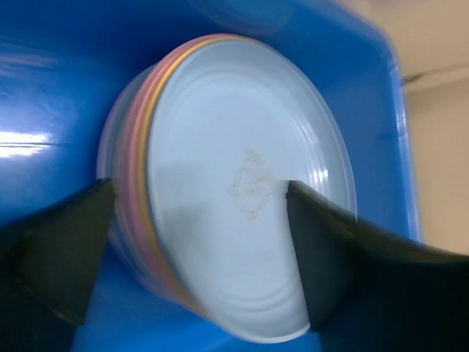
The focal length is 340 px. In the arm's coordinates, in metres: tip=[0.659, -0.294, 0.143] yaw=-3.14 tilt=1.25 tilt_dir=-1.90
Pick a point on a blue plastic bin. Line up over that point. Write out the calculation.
Blue plastic bin: pixel (51, 23)
Where the gripper would land: (153, 192)
Offset right in the image ≈ -0.045 m
Offset up in the image ≈ 0.103 m
Image right, in the arm's axes = (cos(yaw), sin(yaw)) = (cos(-3.14), sin(-3.14)) = (-1.000, -0.002)
Image up, in the arm's axes = (-sin(yaw), cos(yaw)) = (0.002, -1.000)
Move = offset right × image right + offset up × image up = -0.045 × (-1.000, -0.002) + 0.103 × (0.002, -1.000) = (0.045, -0.103) m
Goal = tip + move = (0.659, -0.294) + (0.045, -0.103) = (0.704, -0.397) m
Distance to move = √(0.045² + (-0.103)²) = 0.112 m
Lined up already (within 0.02 m)? 0.112 ≥ 0.02, so no
